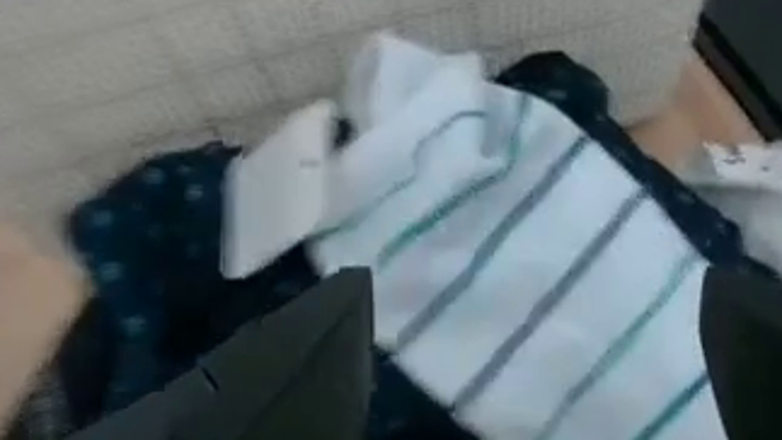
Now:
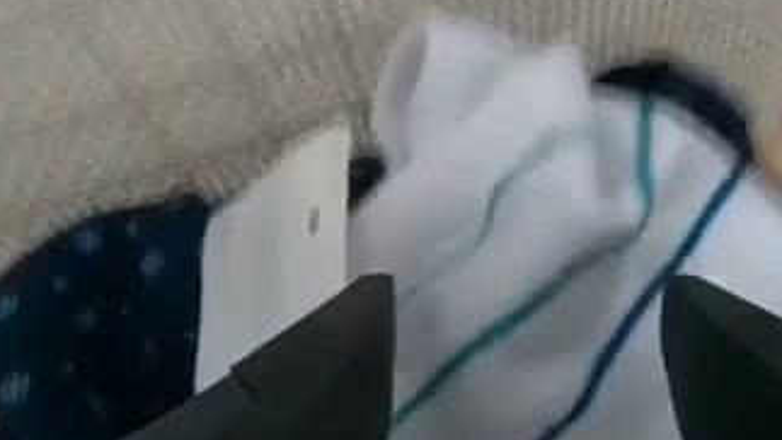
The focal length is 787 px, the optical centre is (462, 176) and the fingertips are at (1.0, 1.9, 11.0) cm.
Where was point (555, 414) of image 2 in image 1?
[449, 282]
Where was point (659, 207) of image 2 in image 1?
[521, 162]
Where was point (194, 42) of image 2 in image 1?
[227, 42]
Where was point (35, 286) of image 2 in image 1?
[121, 205]
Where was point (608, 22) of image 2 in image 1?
[524, 22]
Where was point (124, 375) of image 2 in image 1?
[178, 265]
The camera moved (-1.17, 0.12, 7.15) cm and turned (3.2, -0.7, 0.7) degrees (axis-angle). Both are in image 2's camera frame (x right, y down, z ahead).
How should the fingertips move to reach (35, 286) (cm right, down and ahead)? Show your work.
Match in image 1: (121, 205)
Lens distortion: small
Without the rotation = (121, 205) rotated by (-3.2, 0.7, -0.7) degrees = (132, 253)
Shift in x = 132 − 35 = 97 px
Pixels from centre = 132 − 462 = -330 px
Depth = (focal length × move right − pixels from centre × move ahead) / shift = (787 × (-1.17) − (-330) × 7.15) / 97 = (-920.79 − (-2359.5)) / 97 = 1438.71 / 97 = 14.8 cm
Right of the camera = (x − centre x) × depth / focal length = (35 − 462) × 14.8 / 787 = -8.0 cm
Down from the camera = (y − centre y) × depth / focal length = (286 − 176) × 14.8 / 787 = 2.1 cm
Offset = (right, down, depth) − fingertips = (-8.0, 2.1, 14.8) − (1.0, 1.9, 11.0) = (-9.0, 0.2, 3.8) cm
If I closed now, would that point be between the fingertips? no
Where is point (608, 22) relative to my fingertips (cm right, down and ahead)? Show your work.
Match in image 1: (524, 22)
Lens distortion: small
Without the rotation = (524, 22) rotated by (-3.2, 0.7, -0.7) degrees = (531, 66)
Shift in x = 531 − 608 = -77 px
Pixels from centre = 531 − 462 = 69 px
Depth = (focal length × move right − pixels from centre × move ahead) / shift = (787 × (-1.17) − 69 × 7.15) / (-77) = (-920.79 − 493.35) / (-77) = -1414.14 / (-77) = 18.4 cm
Right of the camera = (x − centre x) × depth / focal length = (608 − 462) × 18.4 / 787 = 3.4 cm
Down from the camera = (y − centre y) × depth / focal length = (22 − 176) × 18.4 / 787 = -3.6 cm
Offset = (right, down, depth) − fingertips = (3.4, -3.6, 18.4) − (1.0, 1.9, 11.0) = (2.4, -5.5, 7.4) cm
If I closed now, would that point be between the fingertips? no
